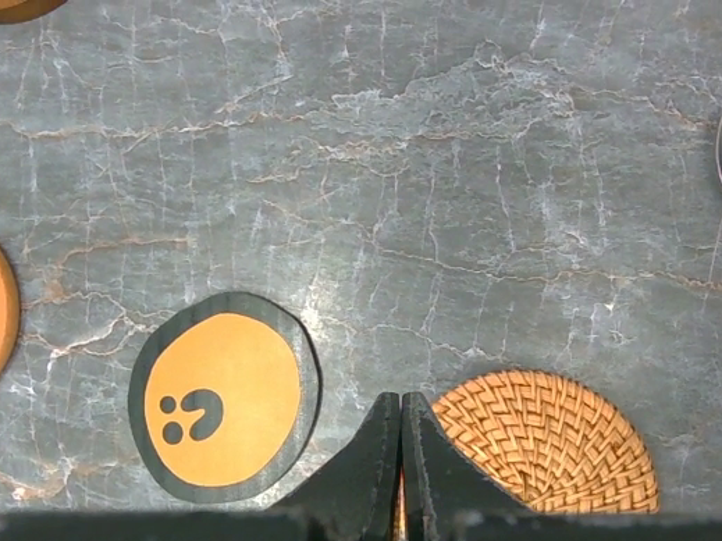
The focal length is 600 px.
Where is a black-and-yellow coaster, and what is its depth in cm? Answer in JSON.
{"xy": [224, 392], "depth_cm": 25.1}
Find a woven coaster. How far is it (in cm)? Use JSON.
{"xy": [543, 434], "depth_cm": 22.8}
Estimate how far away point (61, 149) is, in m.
0.267
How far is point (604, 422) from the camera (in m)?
0.225
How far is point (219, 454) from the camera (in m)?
0.251
